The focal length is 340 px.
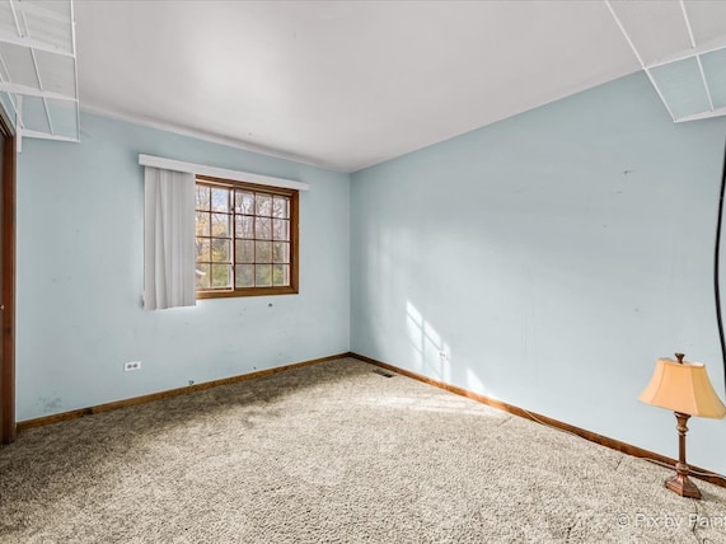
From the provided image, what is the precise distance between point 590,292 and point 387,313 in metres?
2.15

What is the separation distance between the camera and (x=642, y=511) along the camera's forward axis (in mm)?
1721

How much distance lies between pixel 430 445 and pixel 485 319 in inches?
48.8

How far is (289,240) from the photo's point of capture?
13.6ft

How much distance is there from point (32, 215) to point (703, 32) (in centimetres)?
412

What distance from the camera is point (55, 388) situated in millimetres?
2614

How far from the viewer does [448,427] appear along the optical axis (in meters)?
2.62

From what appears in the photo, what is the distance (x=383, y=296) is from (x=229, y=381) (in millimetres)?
1937

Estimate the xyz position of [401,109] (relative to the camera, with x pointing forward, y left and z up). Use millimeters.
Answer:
(2781, -307, 1319)

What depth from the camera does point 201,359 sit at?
3.36 metres

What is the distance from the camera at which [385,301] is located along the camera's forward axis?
4111mm

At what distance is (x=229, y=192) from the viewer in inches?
143

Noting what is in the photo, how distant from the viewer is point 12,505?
168 cm

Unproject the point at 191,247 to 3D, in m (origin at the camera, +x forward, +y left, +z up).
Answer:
(3.24, 1.65, 0.24)

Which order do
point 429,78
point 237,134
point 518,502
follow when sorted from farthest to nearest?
point 237,134
point 429,78
point 518,502

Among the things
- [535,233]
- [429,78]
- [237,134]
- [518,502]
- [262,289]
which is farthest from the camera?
[262,289]

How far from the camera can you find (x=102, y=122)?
2.82 metres

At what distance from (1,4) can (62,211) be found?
1718 millimetres

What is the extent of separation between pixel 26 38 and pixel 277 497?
2.38 m

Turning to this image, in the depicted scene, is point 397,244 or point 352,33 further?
point 397,244

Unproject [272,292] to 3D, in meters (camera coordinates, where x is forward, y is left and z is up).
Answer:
(3.92, 1.05, -0.24)

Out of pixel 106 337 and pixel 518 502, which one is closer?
pixel 518 502
